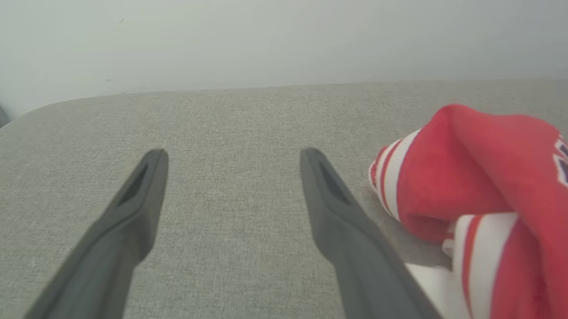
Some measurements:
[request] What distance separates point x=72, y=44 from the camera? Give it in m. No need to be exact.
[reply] 0.56m
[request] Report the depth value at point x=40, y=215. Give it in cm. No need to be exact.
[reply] 24cm
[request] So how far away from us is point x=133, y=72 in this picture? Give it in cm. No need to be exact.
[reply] 60cm
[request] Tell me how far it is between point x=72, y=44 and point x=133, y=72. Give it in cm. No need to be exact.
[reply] 12cm
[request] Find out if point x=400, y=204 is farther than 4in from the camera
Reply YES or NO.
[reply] YES
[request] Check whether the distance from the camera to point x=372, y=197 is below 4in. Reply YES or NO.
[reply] NO
